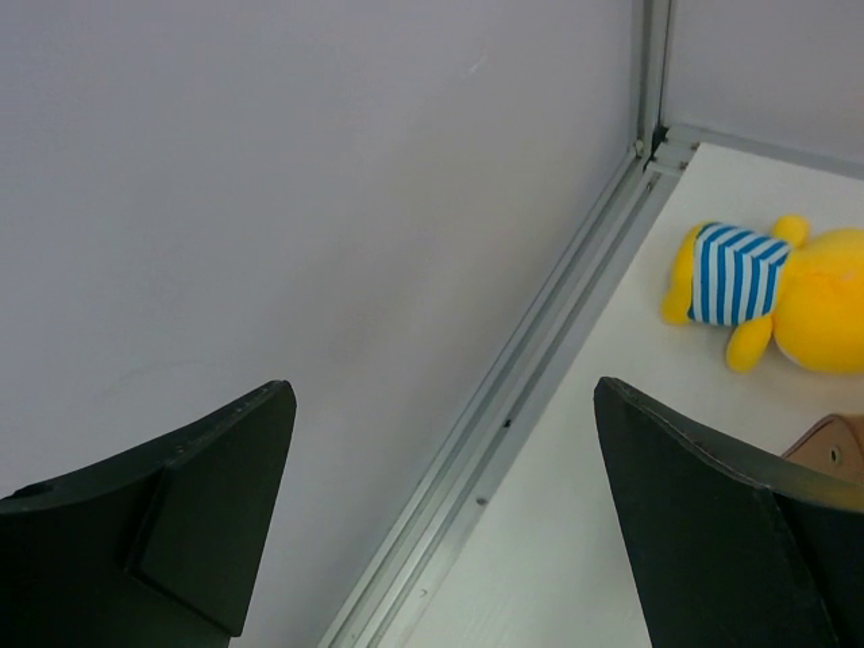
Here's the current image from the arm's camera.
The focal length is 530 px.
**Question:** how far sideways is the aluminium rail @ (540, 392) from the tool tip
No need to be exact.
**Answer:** 93 mm right.

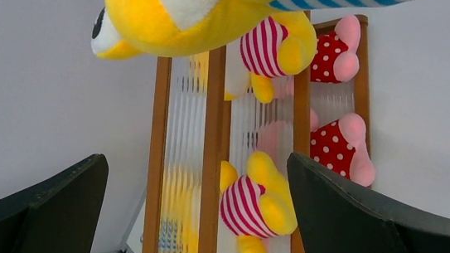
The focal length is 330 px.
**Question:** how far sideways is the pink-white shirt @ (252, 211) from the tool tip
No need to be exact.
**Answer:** 65 mm right.

